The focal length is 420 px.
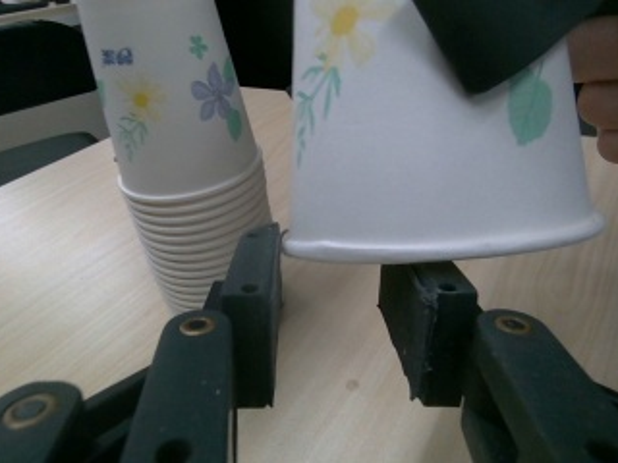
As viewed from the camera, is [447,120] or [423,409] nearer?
[447,120]

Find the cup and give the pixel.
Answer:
(431, 145)

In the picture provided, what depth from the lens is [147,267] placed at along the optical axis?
309 millimetres

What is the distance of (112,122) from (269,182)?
228 mm

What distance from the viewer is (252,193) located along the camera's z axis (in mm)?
206

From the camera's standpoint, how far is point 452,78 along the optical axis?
0.266 ft

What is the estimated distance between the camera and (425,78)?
0.081 meters

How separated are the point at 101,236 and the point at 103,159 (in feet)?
0.567

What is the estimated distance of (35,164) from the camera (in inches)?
41.83

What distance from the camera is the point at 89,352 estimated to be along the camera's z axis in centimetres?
24.6

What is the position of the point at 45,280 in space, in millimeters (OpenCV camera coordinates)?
(-199, 37, 306)

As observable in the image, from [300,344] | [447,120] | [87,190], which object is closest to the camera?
[447,120]

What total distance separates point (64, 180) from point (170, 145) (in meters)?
0.345

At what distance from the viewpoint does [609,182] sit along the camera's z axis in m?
0.353

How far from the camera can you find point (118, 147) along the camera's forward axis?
18.3 centimetres

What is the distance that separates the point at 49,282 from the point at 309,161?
11.54 inches

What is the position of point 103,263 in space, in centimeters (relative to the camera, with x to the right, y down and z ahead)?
(-16.0, 2.5, 31.8)

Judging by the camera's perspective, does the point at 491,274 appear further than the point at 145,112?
Yes
